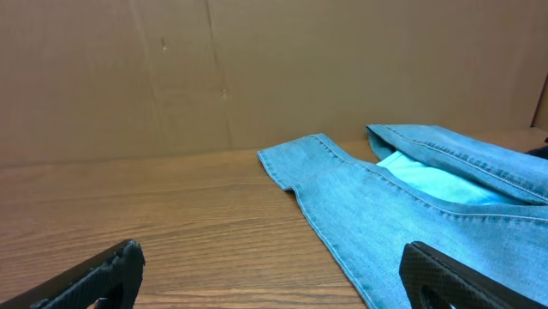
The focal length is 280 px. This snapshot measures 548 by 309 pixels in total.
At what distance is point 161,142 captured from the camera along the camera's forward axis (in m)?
0.64

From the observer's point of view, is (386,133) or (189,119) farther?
(189,119)

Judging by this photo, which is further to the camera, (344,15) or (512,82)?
(512,82)

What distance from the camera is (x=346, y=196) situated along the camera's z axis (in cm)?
42.8

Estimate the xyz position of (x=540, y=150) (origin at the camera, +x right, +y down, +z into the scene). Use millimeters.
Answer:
(452, -4, 462)

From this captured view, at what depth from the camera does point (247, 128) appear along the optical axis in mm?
622

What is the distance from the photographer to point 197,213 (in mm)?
437

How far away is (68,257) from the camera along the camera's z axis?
1.217 feet

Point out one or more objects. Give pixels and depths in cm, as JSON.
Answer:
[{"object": "clothes", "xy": [402, 206], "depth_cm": 38.4}]

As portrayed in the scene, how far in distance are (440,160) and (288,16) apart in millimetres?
365

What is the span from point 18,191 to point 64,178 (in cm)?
7.9

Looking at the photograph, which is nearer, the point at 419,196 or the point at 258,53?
the point at 419,196

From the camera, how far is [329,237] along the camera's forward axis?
0.36 m

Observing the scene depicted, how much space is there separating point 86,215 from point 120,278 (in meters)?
0.46

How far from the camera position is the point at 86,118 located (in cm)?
61.7

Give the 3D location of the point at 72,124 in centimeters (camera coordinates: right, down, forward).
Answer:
(-45.1, -6.6, 62.4)

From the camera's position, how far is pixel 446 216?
0.35 meters

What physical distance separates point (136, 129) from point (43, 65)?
0.712ft
